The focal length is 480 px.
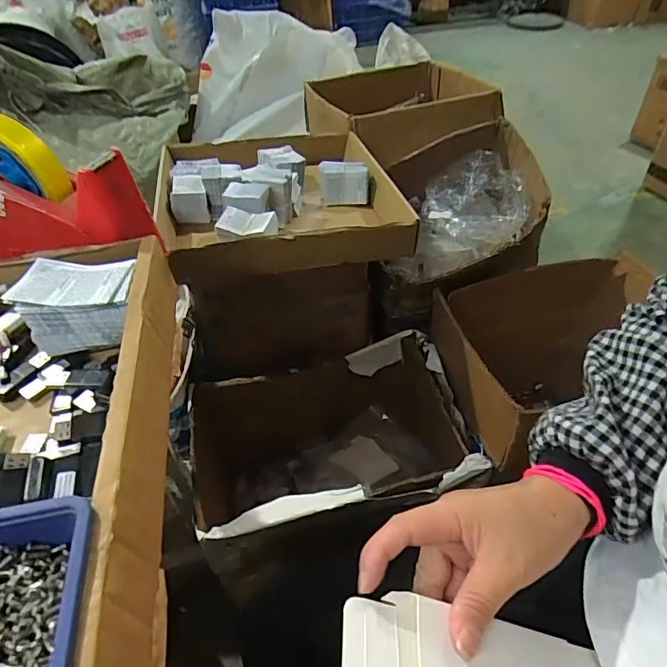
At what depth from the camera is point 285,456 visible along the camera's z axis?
1.015 m

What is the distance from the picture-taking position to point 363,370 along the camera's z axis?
2.869 ft

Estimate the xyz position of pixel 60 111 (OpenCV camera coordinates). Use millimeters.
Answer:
(-674, -548, 1184)

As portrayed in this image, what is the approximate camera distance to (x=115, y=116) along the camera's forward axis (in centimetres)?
123.5

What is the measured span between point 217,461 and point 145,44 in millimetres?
1896

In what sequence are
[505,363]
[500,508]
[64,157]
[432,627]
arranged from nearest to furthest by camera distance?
[432,627] < [500,508] < [505,363] < [64,157]

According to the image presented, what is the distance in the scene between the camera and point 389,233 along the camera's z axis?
26.22 inches

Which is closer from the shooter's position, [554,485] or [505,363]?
[554,485]

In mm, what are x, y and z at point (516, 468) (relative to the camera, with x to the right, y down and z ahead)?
(271, 200, 712)

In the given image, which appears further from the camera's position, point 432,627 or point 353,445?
point 353,445

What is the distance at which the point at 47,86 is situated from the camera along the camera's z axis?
45.19 inches

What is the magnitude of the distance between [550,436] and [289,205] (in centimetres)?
57.2

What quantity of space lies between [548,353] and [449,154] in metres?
0.465

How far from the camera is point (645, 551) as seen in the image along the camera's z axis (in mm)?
308

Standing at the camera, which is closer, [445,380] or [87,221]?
[87,221]

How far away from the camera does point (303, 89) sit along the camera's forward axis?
1.203m

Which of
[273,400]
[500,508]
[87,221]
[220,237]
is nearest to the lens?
[500,508]

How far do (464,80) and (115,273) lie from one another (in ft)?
3.433

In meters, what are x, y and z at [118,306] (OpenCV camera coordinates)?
(-0.148, -0.019, 0.331)

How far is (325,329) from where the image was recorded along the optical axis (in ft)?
2.846

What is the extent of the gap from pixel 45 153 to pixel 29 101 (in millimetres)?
983

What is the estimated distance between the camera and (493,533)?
10.70 inches

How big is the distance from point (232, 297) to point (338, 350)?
242mm
